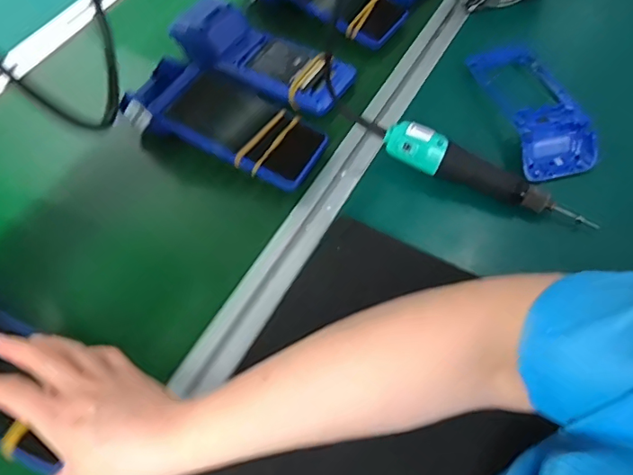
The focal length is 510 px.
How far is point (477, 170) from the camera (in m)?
0.503
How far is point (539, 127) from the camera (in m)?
0.568
